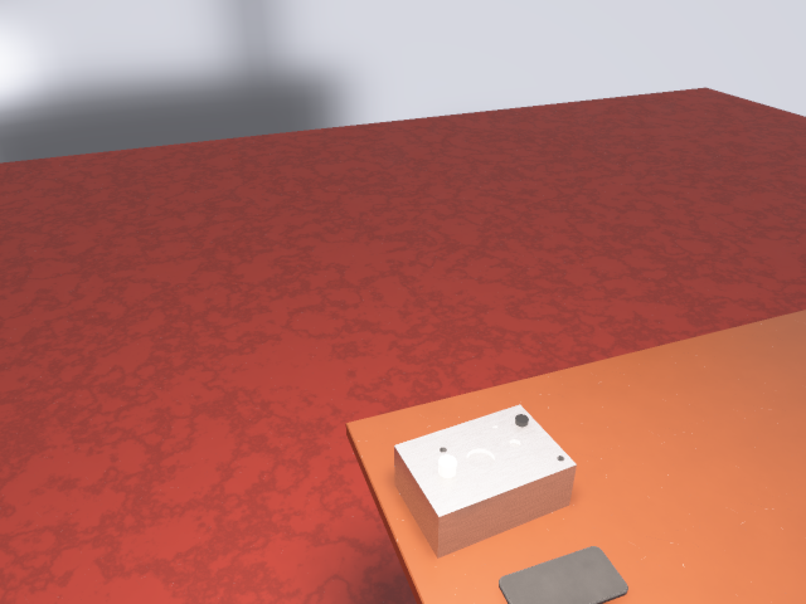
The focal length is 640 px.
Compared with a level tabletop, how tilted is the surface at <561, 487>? 90 degrees
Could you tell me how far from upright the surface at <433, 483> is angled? 90 degrees
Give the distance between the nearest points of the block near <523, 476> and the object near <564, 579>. 0.061 m
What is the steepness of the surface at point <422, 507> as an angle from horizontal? 90 degrees
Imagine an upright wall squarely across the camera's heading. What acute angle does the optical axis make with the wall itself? 59 degrees
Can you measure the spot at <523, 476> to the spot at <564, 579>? 0.131 m
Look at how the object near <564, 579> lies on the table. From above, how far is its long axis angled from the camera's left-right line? 20 degrees
